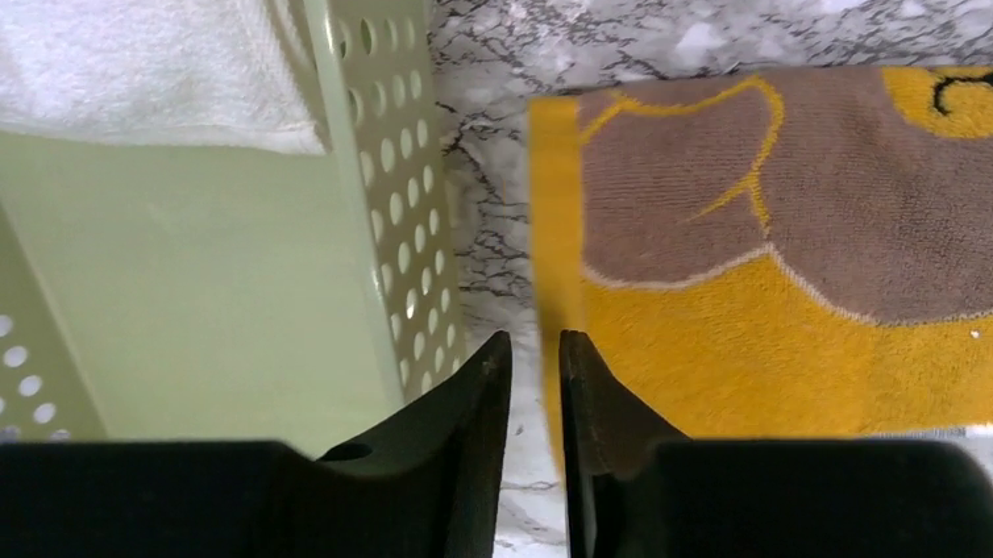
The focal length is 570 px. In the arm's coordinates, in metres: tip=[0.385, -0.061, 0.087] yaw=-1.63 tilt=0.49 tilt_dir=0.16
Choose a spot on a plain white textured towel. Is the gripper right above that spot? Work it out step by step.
Plain white textured towel: pixel (157, 44)
Spot straight below the gripper: (557, 271)
Gap right in the picture ≈ -0.092 m
Gap up in the picture ≈ 0.073 m
Picture right, in the arm's axes = (cos(yaw), sin(yaw)) = (cos(-1.63), sin(-1.63)) = (-0.059, -0.998)
Picture up, in the arm's axes = (-sin(yaw), cos(yaw)) = (0.998, -0.059)
Move = gap right × picture right + gap up × picture up = -0.092 × (-0.059, -0.998) + 0.073 × (0.998, -0.059) = (0.078, 0.088) m
Target = tip + move = (0.385, -0.061) + (0.078, 0.088) = (0.463, 0.027) m
Length of the move = √(0.078² + 0.088²) = 0.118 m
Lined up (within 0.02 m)? 0.118 ≥ 0.02, so no
